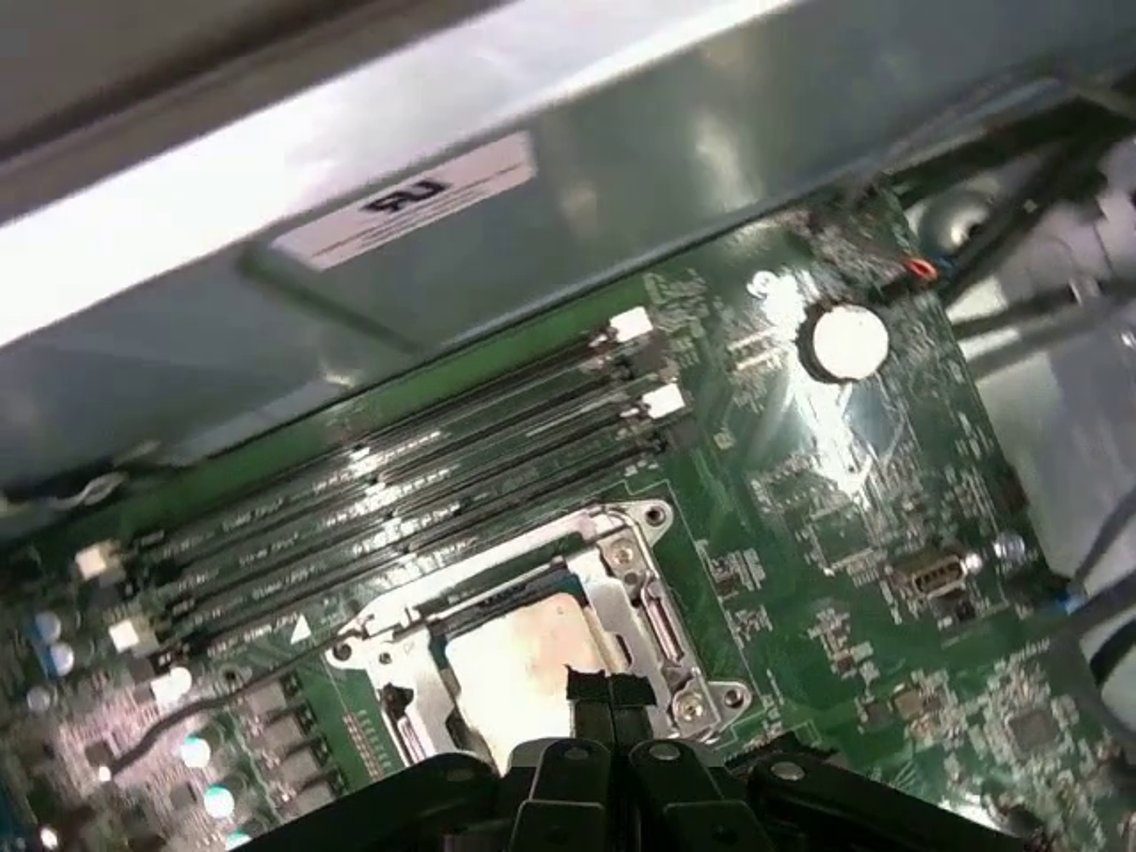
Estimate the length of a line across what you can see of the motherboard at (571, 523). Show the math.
Real size ≈ 27.1 cm
Edge pixels: (64, 525), (1028, 523)
Size in pixels = √((1028 - 64)² + (525 - 523)²) = 964 px
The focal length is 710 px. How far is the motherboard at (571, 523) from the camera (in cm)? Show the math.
Distance from the camera = focal length × real size / size in pixels = 710 × 27.1 / 964 = 20.0 cm
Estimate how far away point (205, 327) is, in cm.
9.5
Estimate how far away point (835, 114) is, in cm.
12.5
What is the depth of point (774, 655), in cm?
19.8
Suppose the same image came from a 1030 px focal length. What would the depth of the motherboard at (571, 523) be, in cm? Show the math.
Distance from the camera = focal length × real size / size in pixels = 1030 × 27.1 / 964 = 29.0 cm
